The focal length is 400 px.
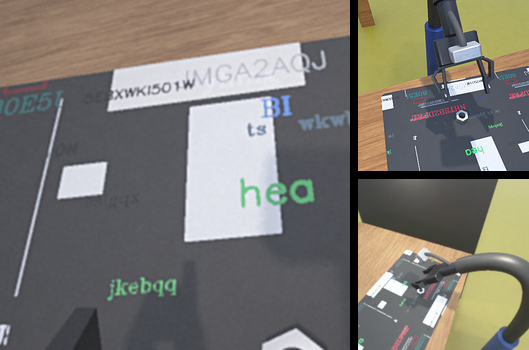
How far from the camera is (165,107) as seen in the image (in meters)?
0.315

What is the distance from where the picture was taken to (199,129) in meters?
0.296

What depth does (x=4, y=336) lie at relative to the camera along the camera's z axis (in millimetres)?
277

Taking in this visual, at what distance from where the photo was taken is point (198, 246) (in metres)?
0.259
